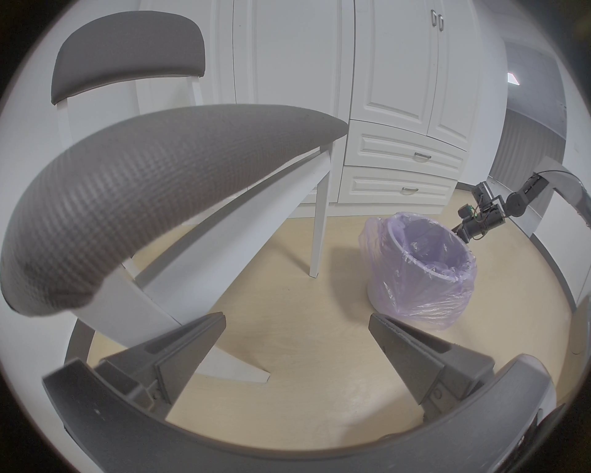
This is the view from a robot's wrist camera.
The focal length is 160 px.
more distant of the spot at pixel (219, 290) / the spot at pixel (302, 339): spot at pixel (302, 339)
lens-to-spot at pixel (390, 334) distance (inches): 2.5
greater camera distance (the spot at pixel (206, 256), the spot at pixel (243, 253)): spot at pixel (243, 253)
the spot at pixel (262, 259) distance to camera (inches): 22.5
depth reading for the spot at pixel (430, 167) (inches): 23.9
